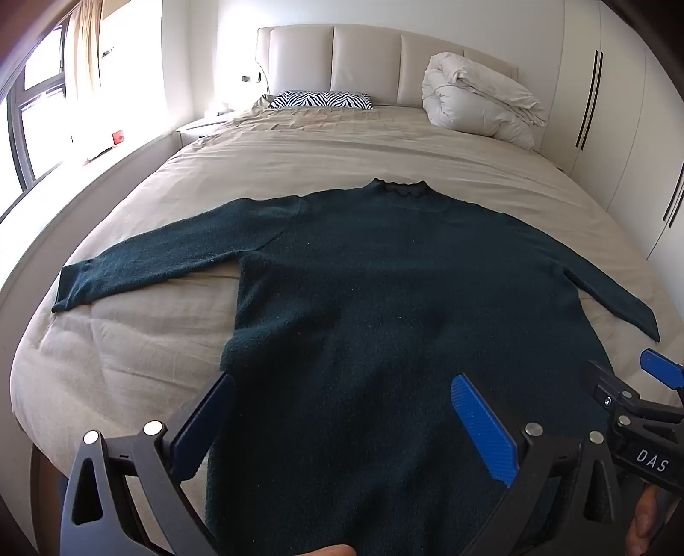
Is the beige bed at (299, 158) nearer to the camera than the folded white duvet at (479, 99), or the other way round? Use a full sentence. Of the beige bed at (299, 158) and the folded white duvet at (479, 99), the one nearer the lens is the beige bed.
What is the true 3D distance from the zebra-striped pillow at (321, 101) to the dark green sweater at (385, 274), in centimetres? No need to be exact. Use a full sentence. distance from the zebra-striped pillow at (321, 101) to the dark green sweater at (385, 274) is roughly 144 cm
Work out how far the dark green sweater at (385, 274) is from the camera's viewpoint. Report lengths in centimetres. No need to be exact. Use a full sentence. The dark green sweater at (385, 274) is at a depth of 29 cm.
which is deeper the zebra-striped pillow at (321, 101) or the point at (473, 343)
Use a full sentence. Out of the zebra-striped pillow at (321, 101) and the point at (473, 343), the one further from the camera is the zebra-striped pillow at (321, 101).
